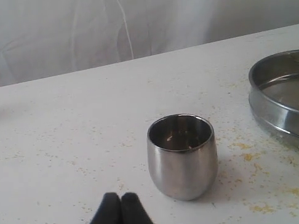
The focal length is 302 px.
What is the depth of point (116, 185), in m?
0.361
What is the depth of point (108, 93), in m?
0.582
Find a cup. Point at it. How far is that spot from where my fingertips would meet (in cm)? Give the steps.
Where the fingertips would meet: at (120, 215), depth ≈ 12.0 cm
Cup: at (183, 155), depth ≈ 28.3 cm
Forward = object depth − fingertip depth = 28.3 − 12.0 = 16.3 cm
Right of the fingertips ≈ 6.1 cm
Down from the fingertips ≈ -1.2 cm
Distance = √(forward² + right² + down²) = √(16.3² + 6.1² + (-1.2)²) = 17.4 cm
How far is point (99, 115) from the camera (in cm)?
51.3
